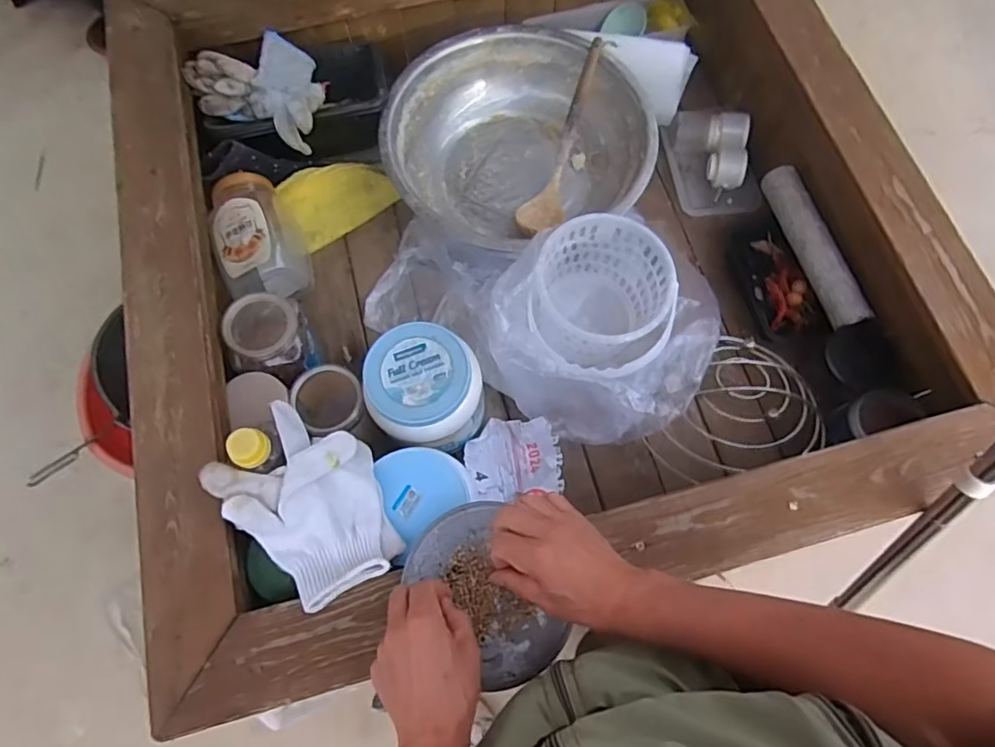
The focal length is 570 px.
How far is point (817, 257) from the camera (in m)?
0.761
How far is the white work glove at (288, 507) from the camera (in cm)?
55.0
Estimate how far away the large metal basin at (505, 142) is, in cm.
86.5
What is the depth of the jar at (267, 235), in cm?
79.1
